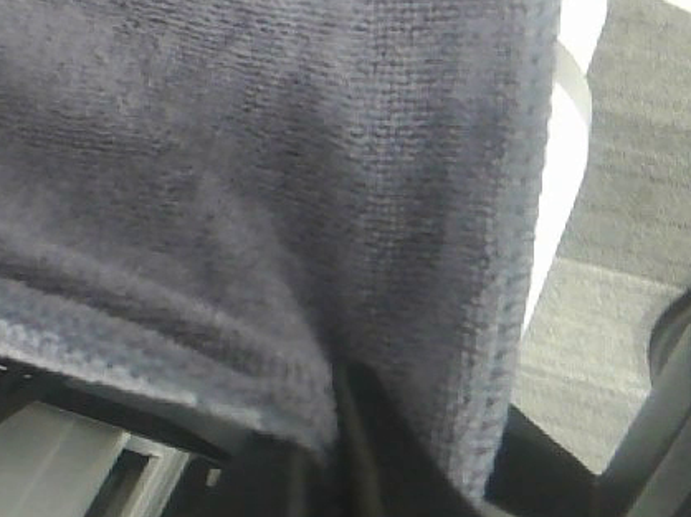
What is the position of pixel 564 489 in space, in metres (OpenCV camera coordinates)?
(0.065, 0.069, 0.255)

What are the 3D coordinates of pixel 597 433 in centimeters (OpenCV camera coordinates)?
(46.4, 32.1, 156.5)

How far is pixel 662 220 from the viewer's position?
4.005ft

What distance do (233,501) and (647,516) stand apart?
0.507 feet

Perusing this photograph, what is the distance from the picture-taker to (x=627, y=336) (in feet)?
4.535

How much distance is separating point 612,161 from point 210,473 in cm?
93.1

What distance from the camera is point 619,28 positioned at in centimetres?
105.6

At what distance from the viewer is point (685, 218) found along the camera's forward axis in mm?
1210

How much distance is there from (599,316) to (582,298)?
0.047 meters

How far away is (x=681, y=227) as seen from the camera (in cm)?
121.9

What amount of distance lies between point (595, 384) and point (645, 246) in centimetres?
32.4

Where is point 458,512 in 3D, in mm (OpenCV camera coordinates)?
(11, 25, 82)

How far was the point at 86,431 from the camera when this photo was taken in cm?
38.3

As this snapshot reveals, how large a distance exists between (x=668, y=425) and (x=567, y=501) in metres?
0.054

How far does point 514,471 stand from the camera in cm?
26.1

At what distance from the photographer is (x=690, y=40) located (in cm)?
104.5

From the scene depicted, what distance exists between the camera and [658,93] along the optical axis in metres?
1.098

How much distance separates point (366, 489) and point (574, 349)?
4.620ft
